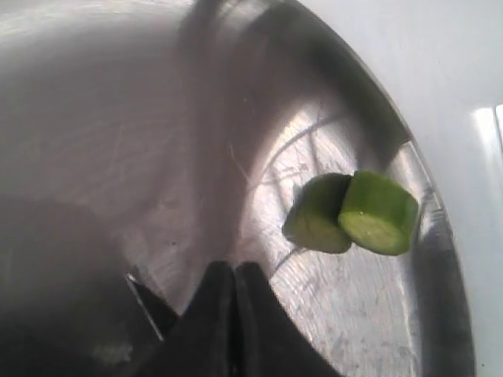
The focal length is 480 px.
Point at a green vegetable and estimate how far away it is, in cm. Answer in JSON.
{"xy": [379, 212], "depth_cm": 17.5}
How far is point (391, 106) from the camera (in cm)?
22.1
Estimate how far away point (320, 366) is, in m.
0.075
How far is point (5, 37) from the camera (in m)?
0.121
